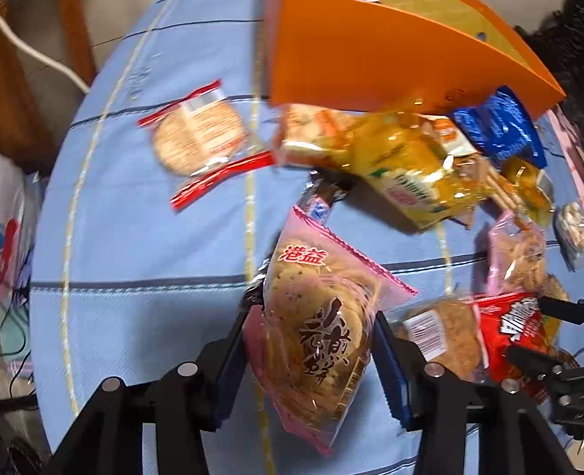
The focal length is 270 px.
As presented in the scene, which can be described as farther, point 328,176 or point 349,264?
point 328,176

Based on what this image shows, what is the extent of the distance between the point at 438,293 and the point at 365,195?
97 millimetres

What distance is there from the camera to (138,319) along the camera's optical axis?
159mm

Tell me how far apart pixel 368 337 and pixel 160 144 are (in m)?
0.194

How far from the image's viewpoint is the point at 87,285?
0.159 metres

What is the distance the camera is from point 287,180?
19.9 centimetres

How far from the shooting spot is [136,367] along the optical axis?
148 mm

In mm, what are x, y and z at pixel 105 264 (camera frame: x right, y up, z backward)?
(-139, -18, -166)

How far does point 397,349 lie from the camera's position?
0.083 meters

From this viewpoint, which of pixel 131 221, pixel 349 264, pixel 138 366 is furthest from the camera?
pixel 131 221

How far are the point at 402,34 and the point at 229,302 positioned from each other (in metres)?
0.222

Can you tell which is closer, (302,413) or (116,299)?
(302,413)

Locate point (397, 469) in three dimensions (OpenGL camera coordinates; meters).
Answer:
(0.079, -0.179, -0.140)

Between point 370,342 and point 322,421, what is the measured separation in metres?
0.040

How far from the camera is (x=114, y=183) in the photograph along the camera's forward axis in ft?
0.604

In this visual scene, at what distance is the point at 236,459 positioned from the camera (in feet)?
0.448

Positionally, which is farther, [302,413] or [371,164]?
[371,164]

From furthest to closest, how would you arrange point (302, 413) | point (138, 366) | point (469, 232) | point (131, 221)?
point (469, 232), point (131, 221), point (138, 366), point (302, 413)

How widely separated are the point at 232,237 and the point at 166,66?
0.214 m

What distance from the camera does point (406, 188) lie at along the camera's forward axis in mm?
151

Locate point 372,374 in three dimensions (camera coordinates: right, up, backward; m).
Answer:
(0.055, -0.094, -0.164)

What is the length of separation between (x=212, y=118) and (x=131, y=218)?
99 millimetres

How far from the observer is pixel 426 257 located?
195 millimetres
